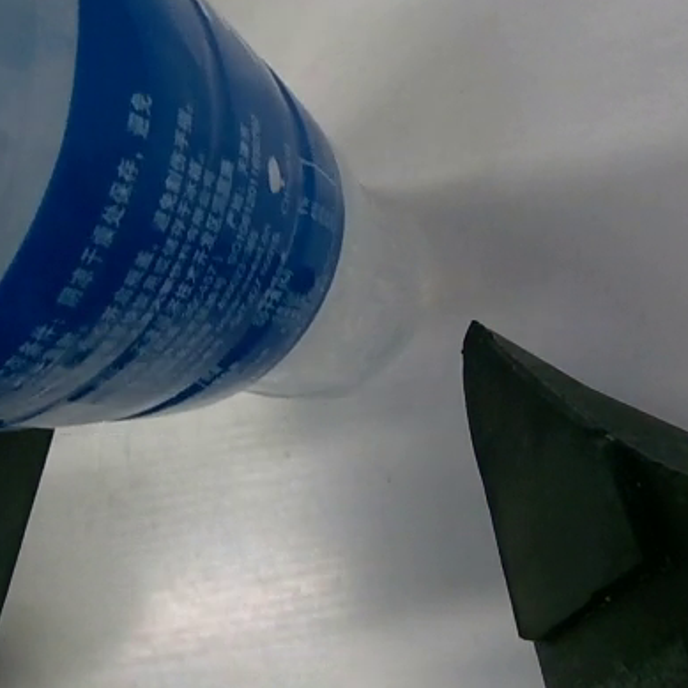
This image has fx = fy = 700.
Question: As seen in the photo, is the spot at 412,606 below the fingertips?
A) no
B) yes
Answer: B

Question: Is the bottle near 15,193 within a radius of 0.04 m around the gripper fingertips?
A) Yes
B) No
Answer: B

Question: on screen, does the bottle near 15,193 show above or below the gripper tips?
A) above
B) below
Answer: A

